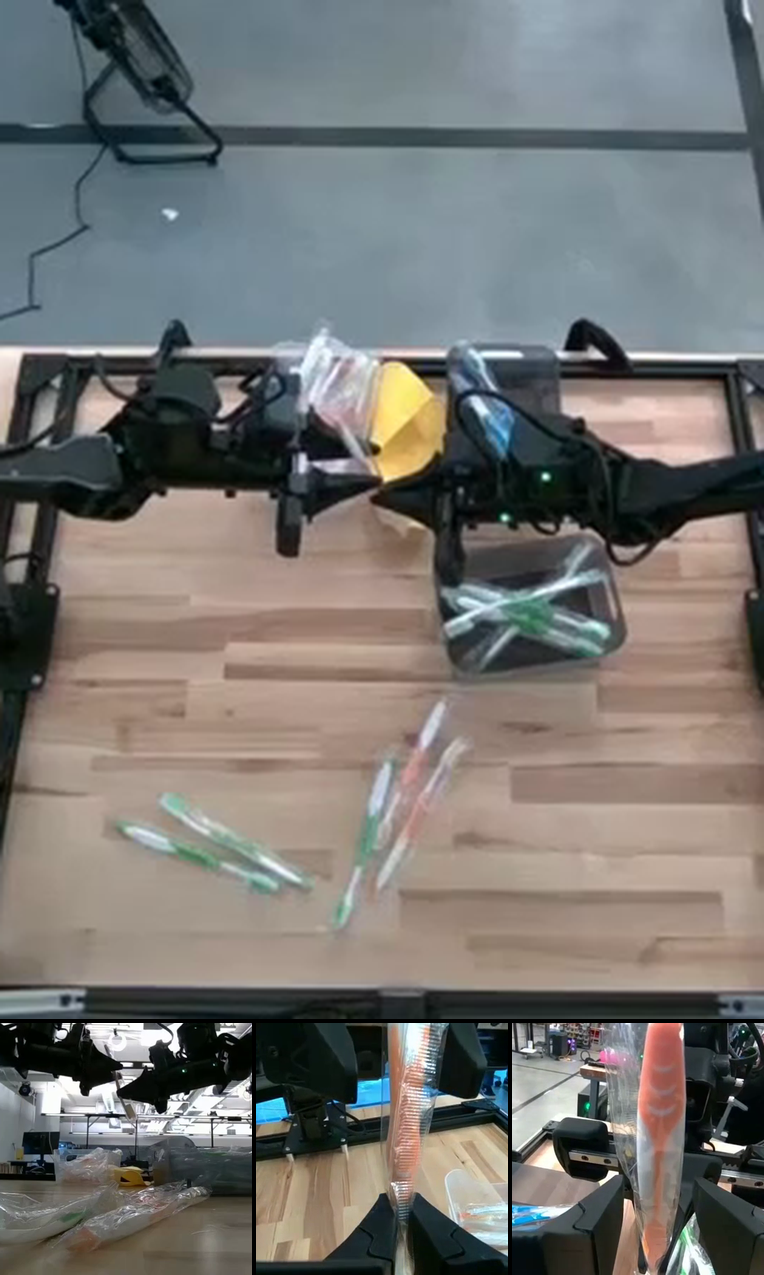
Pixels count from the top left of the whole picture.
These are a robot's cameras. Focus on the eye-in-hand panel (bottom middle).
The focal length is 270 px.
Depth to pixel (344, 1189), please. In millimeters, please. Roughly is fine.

423 mm

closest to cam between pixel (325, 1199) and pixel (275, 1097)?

pixel (325, 1199)

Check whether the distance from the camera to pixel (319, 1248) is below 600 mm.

yep

